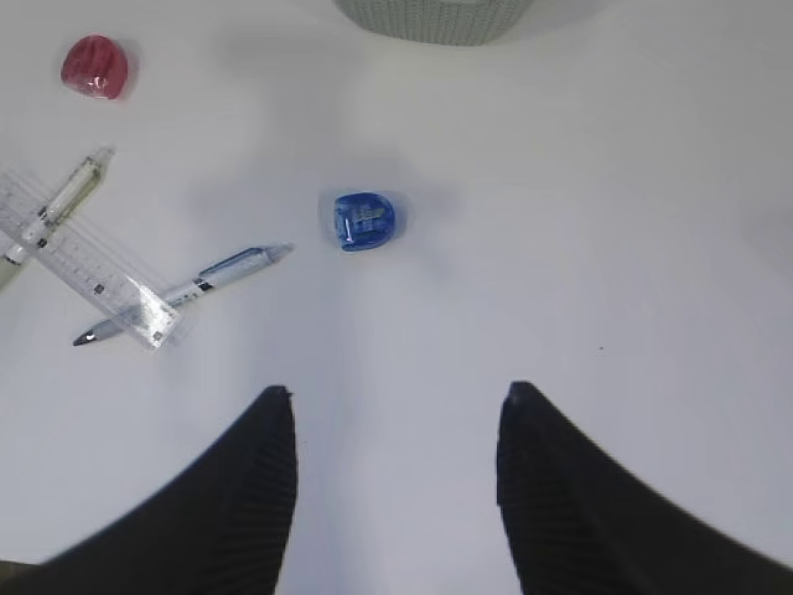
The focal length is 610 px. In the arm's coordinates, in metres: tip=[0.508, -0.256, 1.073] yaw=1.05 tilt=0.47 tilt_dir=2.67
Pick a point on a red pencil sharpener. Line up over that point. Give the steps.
Red pencil sharpener: pixel (94, 65)
Where the gripper would land: (396, 331)
Gap right in the image ≈ -0.203 m
Gap up in the image ≈ 0.183 m
Image right, in the arm's axes = (cos(yaw), sin(yaw)) = (cos(1.05), sin(1.05)) = (0.498, 0.867)
Image up, in the arm's axes = (-sin(yaw), cos(yaw)) = (-0.867, 0.498)
Move = gap right × image right + gap up × image up = -0.203 × (0.498, 0.867) + 0.183 × (-0.867, 0.498) = (-0.260, -0.085) m
Goal = tip + move = (0.508, -0.256) + (-0.260, -0.085) = (0.248, -0.341) m
Distance to move = √((-0.260)² + (-0.085)²) = 0.274 m
Lined up to begin with (within 0.02 m)? 0.274 ≥ 0.02, so no
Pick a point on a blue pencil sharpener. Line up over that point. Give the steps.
Blue pencil sharpener: pixel (362, 222)
Where the gripper would land: (396, 331)
Gap right in the image ≈ -0.022 m
Gap up in the image ≈ 0.073 m
Image right, in the arm's axes = (cos(yaw), sin(yaw)) = (cos(1.05), sin(1.05)) = (0.498, 0.867)
Image up, in the arm's axes = (-sin(yaw), cos(yaw)) = (-0.867, 0.498)
Move = gap right × image right + gap up × image up = -0.022 × (0.498, 0.867) + 0.073 × (-0.867, 0.498) = (-0.074, 0.017) m
Goal = tip + move = (0.508, -0.256) + (-0.074, 0.017) = (0.434, -0.239) m
Distance to move = √((-0.074)² + 0.017²) = 0.076 m
Lined up to begin with (within 0.02 m)? 0.076 ≥ 0.02, so no
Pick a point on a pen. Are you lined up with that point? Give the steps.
Pen: pixel (187, 294)
Where the gripper would land: (396, 331)
Gap right in the image ≈ -0.138 m
Gap up in the image ≈ 0.027 m
Image right, in the arm's axes = (cos(yaw), sin(yaw)) = (cos(1.05), sin(1.05)) = (0.498, 0.867)
Image up, in the arm's axes = (-sin(yaw), cos(yaw)) = (-0.867, 0.498)
Move = gap right × image right + gap up × image up = -0.138 × (0.498, 0.867) + 0.027 × (-0.867, 0.498) = (-0.092, -0.106) m
Goal = tip + move = (0.508, -0.256) + (-0.092, -0.106) = (0.416, -0.362) m
Distance to move = √((-0.092)² + (-0.106)²) = 0.140 m
Lined up (within 0.02 m)? 0.140 ≥ 0.02, so no
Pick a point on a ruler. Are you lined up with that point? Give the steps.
Ruler: pixel (81, 263)
Where the gripper would land: (396, 331)
Gap right in the image ≈ -0.212 m
Gap up in the image ≈ 0.049 m
Image right, in the arm's axes = (cos(yaw), sin(yaw)) = (cos(1.05), sin(1.05)) = (0.498, 0.867)
Image up, in the arm's axes = (-sin(yaw), cos(yaw)) = (-0.867, 0.498)
Move = gap right × image right + gap up × image up = -0.212 × (0.498, 0.867) + 0.049 × (-0.867, 0.498) = (-0.148, -0.159) m
Goal = tip + move = (0.508, -0.256) + (-0.148, -0.159) = (0.360, -0.415) m
Distance to move = √((-0.148)² + (-0.159)²) = 0.217 m
Lined up (within 0.02 m)? 0.217 ≥ 0.02, so no
